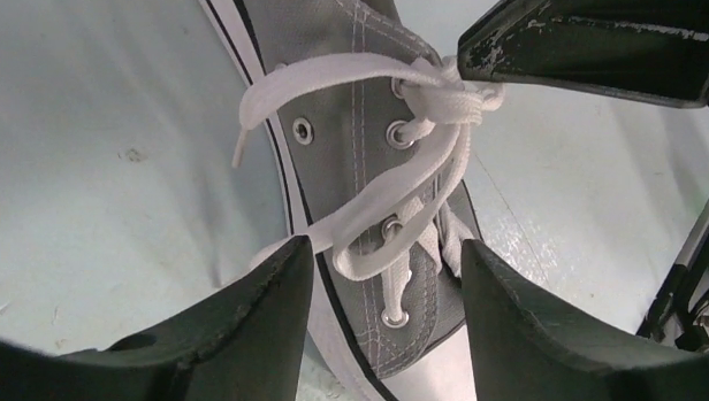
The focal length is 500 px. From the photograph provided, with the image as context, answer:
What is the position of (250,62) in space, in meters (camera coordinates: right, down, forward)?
(-0.035, -0.047, 0.170)

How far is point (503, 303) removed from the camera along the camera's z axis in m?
0.092

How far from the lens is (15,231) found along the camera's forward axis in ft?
0.511

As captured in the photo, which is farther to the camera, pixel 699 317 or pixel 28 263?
pixel 699 317

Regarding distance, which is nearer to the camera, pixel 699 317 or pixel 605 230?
pixel 605 230

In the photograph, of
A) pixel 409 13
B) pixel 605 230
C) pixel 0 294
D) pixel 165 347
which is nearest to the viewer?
pixel 165 347

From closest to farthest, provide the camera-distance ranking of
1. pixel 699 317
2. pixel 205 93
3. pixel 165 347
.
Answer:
pixel 165 347 < pixel 205 93 < pixel 699 317

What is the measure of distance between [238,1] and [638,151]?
1.020ft

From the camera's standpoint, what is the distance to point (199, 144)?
18.2 centimetres

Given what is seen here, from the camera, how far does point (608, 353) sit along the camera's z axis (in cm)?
6.3

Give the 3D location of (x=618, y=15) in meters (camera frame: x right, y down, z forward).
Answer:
(0.083, -0.058, 0.146)

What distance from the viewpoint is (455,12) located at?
0.241 m

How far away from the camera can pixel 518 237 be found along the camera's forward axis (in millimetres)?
280

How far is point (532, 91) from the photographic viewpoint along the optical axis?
27.7 centimetres

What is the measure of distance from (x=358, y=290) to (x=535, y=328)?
10.0cm

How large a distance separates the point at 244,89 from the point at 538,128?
0.177 m

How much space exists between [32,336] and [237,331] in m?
0.114

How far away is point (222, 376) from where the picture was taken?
72mm

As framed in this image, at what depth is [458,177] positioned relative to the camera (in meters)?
0.157

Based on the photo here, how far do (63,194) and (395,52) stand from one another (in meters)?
0.113

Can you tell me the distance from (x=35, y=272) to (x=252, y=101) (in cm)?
8.7

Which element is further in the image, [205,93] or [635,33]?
[205,93]

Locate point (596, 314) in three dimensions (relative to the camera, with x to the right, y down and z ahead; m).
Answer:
(0.168, 0.079, 0.332)
